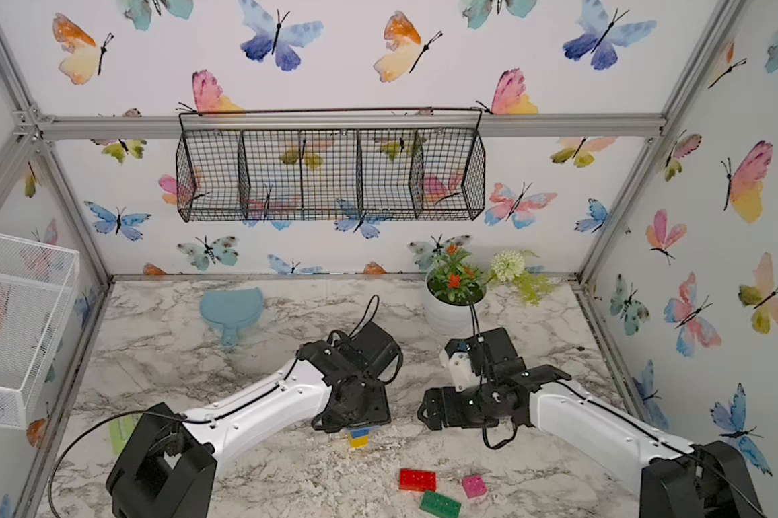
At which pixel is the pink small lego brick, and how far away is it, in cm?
(474, 486), 88.6 cm
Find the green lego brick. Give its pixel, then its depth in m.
(445, 508), 0.864 m
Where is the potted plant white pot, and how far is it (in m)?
(455, 288), 1.016 m
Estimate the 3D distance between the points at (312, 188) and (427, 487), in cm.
61.6
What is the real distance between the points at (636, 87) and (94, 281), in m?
1.213
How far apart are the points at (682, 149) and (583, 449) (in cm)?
70.6
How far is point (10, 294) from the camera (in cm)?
93.3
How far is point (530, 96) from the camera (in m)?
0.939
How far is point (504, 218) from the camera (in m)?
1.148
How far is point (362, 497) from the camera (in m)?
0.894
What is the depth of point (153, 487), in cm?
50.3
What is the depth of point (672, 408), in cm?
102.9
